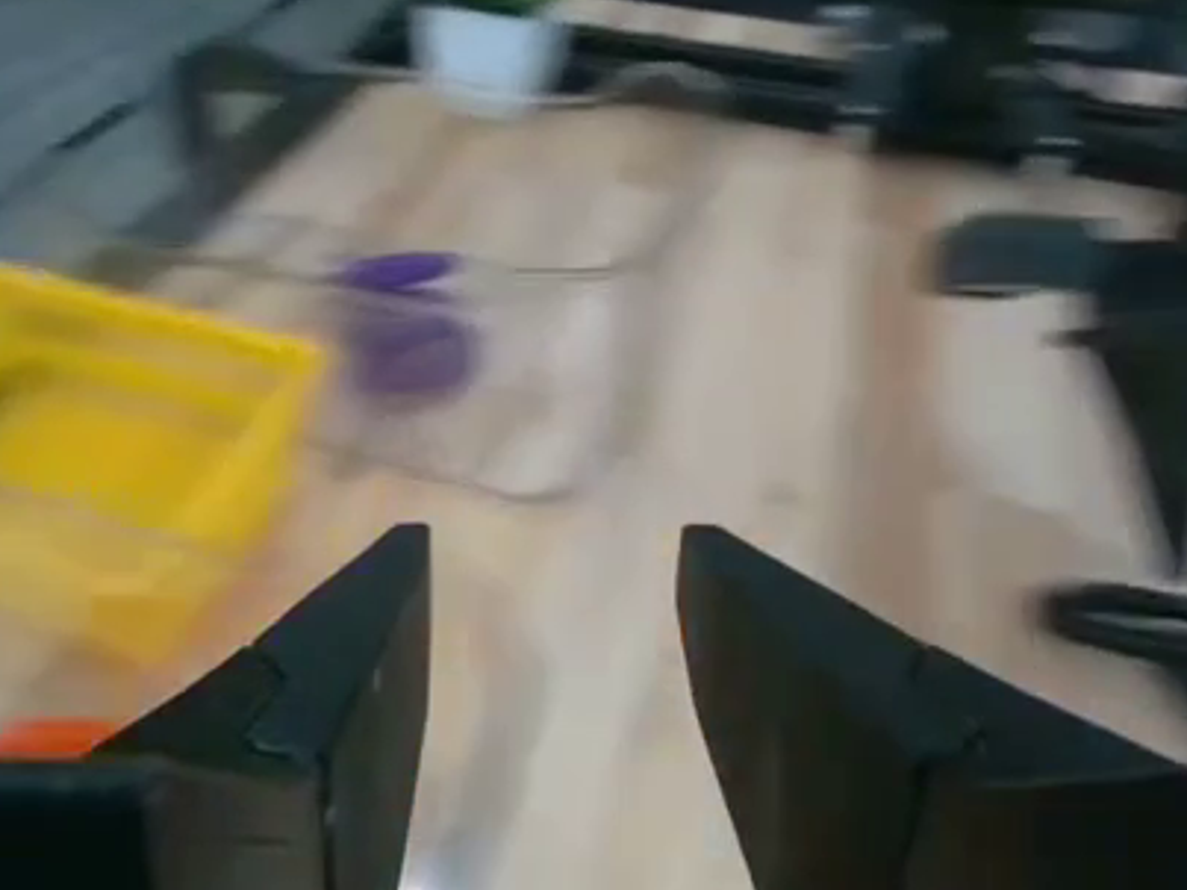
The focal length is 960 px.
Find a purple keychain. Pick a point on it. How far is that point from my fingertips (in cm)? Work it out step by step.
Where the fingertips would meet: at (562, 573), depth ≈ 11.0 cm
Purple keychain: at (404, 334), depth ≈ 41.9 cm
Ahead = object depth - fingertip depth = 41.9 - 11.0 = 30.9 cm
Right of the fingertips ≈ -4.0 cm
Down from the fingertips ≈ -5.1 cm
Distance = sqrt(ahead^2 + right^2 + down^2) = sqrt(30.9^2 + (-4.0)^2 + (-5.1)^2) = 31.6 cm
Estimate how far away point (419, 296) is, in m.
0.434
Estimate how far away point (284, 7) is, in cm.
316.8
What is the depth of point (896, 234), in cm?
51.2
